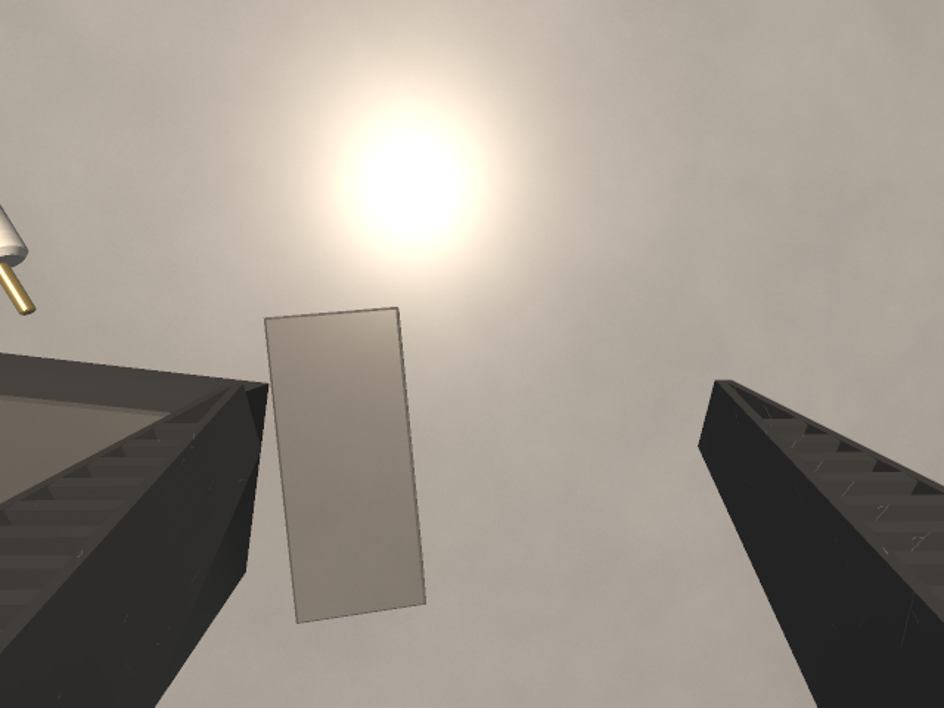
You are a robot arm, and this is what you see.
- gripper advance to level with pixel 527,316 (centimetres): 7.9
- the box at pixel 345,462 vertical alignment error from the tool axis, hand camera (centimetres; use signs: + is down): 3.5
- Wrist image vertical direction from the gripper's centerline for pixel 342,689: down
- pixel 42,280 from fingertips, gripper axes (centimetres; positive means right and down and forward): [-13.7, -0.3, 6.6]
